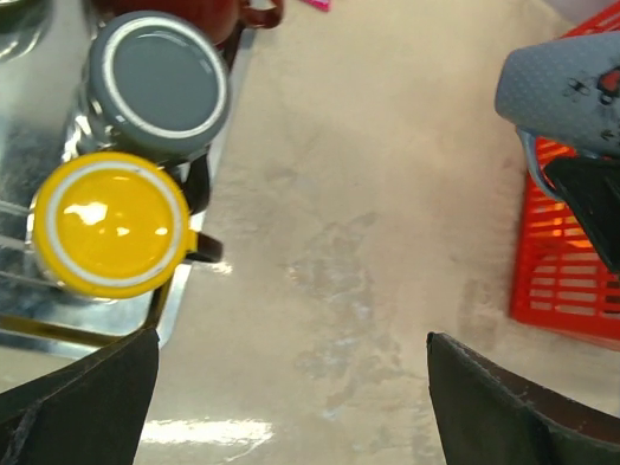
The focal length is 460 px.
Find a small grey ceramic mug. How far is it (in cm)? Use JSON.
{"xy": [599, 94], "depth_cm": 24.3}
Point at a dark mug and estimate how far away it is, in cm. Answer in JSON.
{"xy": [212, 2], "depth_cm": 30.7}
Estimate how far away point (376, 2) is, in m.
0.472
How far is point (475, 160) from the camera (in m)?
0.548
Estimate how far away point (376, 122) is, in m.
0.468
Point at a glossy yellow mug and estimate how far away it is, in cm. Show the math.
Location: (112, 233)
Opposite edges: (35, 259), (182, 194)
Size in pixels = sqrt((182 - 35)^2 + (259 - 194)^2) = 161 px
Real size: about 8.5 cm
Distance from the camera = focal length * real size / size in pixels = 460 * 8.5 / 161 = 24.3 cm
